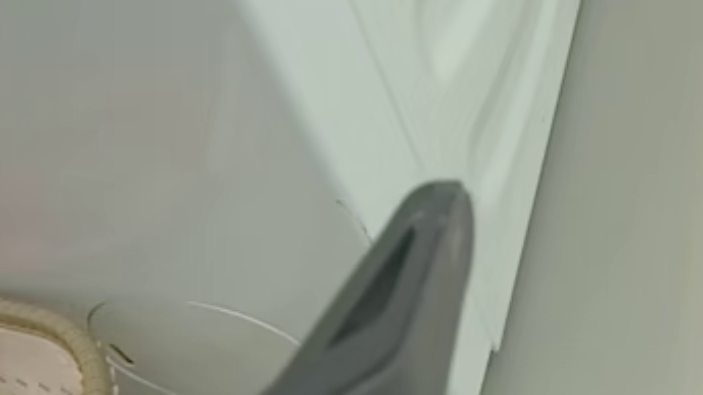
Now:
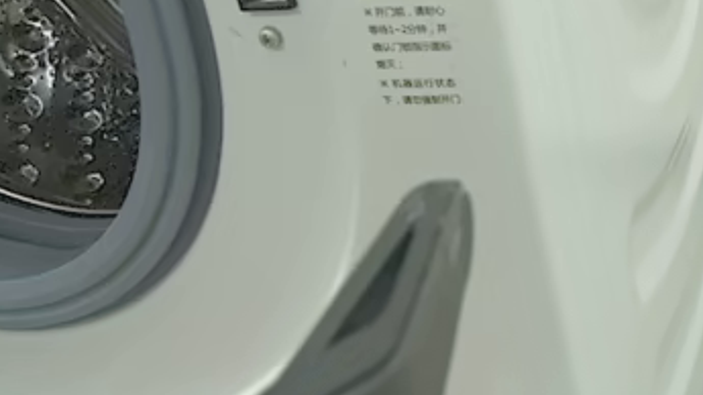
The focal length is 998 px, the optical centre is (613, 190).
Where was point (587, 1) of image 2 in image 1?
out of view
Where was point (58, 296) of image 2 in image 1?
out of view
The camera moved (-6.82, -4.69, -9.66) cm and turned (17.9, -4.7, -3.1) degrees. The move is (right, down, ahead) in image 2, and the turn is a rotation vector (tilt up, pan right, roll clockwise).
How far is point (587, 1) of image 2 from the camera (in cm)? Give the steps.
Same point in image 1: out of view, so can't triangulate
Depth by eye ≈ 40.7 cm
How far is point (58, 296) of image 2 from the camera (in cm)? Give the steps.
Same point in image 1: out of view, so can't triangulate
Depth by eye ≈ 45.1 cm
